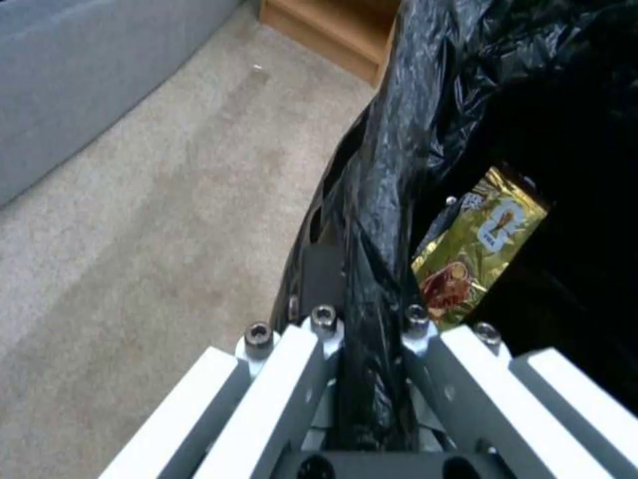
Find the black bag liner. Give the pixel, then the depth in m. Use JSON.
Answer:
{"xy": [386, 172], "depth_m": 0.107}

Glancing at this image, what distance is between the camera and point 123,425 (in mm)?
379

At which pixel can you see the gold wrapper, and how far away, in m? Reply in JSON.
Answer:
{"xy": [478, 246], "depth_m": 0.232}

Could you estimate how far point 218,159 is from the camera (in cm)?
64.3

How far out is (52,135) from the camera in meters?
0.49

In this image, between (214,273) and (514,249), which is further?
(214,273)

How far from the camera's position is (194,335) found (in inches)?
18.00

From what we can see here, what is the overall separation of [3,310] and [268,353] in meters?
0.49

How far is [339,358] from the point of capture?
9.7 cm

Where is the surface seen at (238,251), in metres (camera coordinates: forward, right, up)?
(0.550, -0.137, -0.015)

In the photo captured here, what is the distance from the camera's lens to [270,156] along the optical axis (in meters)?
0.69

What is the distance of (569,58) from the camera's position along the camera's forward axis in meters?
0.17

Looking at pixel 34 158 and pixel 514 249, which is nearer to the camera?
pixel 514 249

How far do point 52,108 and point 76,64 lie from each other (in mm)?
62

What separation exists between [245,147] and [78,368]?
414 millimetres

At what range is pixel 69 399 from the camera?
376mm

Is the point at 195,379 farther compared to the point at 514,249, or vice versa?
the point at 514,249

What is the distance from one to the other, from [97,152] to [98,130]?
0.03 m

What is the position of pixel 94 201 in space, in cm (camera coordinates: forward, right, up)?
(51.3, -35.9, 4.5)
